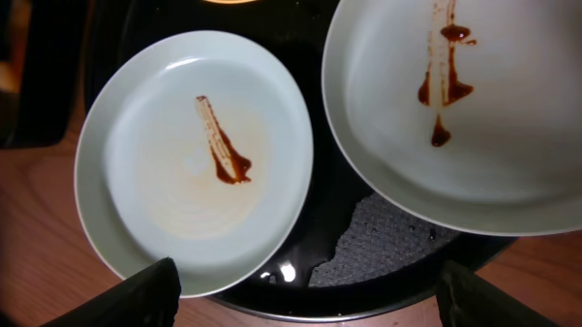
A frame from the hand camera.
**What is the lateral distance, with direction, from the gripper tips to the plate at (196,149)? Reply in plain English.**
The lateral shift required before the jaws line up with the plate at (196,149) is 8.1 centimeters left.

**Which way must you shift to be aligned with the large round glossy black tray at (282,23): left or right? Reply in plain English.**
To reach the large round glossy black tray at (282,23), the hand has to go left.

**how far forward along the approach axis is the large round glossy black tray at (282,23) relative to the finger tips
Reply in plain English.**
In the gripper's forward direction, the gap from the tips to the large round glossy black tray at (282,23) measures 18.0 centimeters.

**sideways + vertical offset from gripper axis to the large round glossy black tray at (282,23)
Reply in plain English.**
To center the large round glossy black tray at (282,23) on the tool axis, the gripper moves 1.7 centimeters left and 7.5 centimeters up.

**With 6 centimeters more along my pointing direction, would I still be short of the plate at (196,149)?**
Yes

